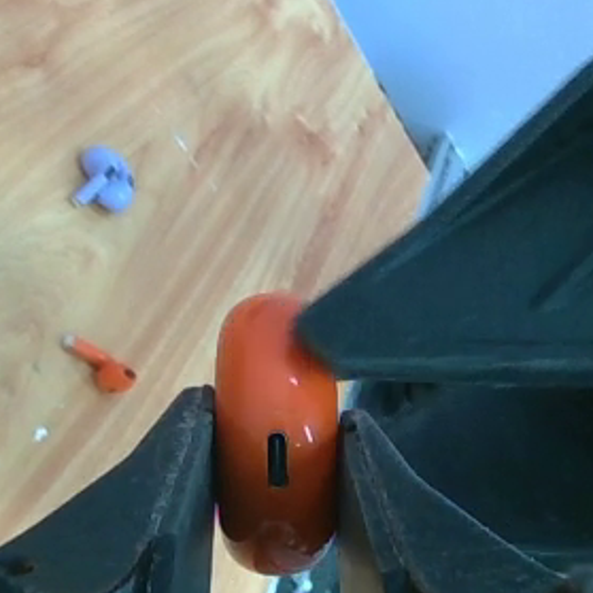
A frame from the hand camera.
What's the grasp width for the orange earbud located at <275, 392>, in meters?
0.019 meters

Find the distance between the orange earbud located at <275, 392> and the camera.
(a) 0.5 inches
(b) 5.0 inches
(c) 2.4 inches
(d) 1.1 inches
(b) 5.0 inches

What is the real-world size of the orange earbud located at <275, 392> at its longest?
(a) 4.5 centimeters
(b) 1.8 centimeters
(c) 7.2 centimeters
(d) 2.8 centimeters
(a) 4.5 centimeters

